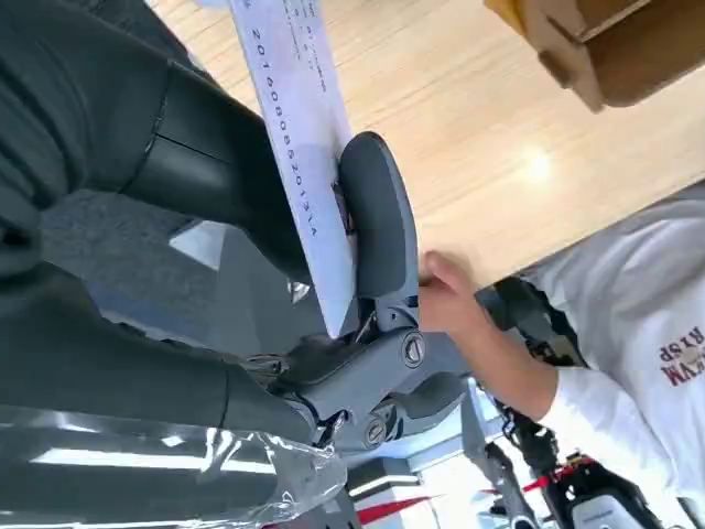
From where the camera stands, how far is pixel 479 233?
1.659ft

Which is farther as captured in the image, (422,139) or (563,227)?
(563,227)

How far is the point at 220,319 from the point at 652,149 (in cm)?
108.7

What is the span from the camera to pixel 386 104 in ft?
1.082

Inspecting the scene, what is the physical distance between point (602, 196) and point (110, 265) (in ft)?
4.672

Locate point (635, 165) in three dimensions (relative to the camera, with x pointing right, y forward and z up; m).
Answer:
(0.299, 0.491, 0.105)

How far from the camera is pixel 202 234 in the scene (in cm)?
145.7

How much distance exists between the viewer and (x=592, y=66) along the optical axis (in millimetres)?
182

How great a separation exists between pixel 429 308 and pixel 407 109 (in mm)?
263

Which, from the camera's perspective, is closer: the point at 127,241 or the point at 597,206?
the point at 597,206

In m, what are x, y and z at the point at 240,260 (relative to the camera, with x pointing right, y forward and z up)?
(-0.313, 1.355, 0.011)

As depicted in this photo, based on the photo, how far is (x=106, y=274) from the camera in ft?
5.033

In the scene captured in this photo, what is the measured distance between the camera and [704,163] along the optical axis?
0.529 meters

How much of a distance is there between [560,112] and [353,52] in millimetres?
200

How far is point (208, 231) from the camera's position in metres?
1.457

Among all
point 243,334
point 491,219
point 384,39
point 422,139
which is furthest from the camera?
point 243,334

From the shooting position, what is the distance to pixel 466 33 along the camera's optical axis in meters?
0.304
